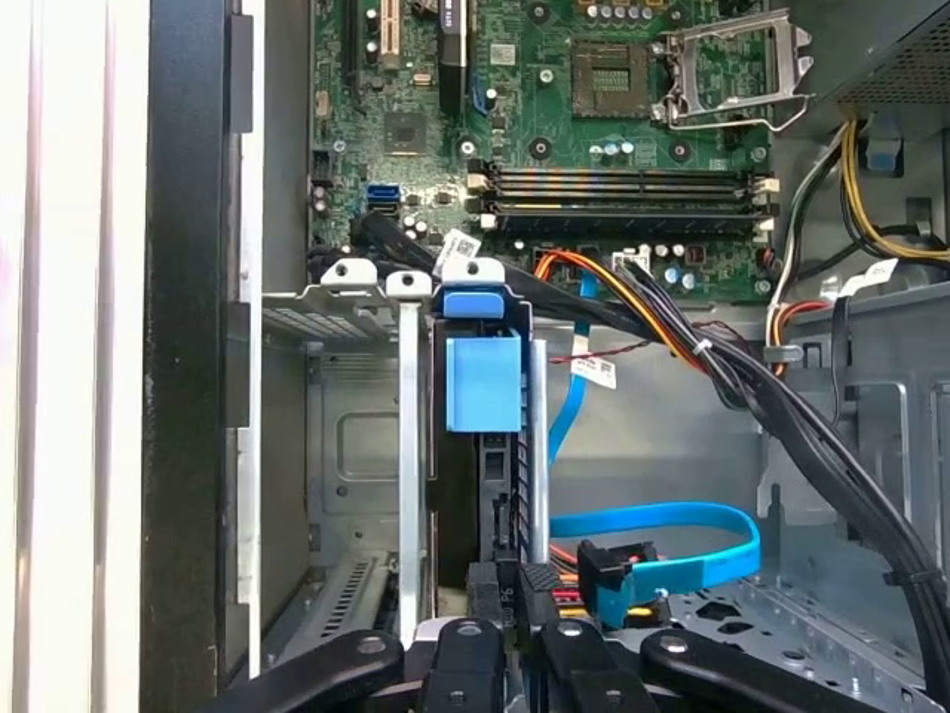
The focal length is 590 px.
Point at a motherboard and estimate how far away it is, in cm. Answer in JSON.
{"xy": [502, 122], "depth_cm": 30.8}
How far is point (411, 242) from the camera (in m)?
0.24
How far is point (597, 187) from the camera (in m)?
0.30
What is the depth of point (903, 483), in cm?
22.3
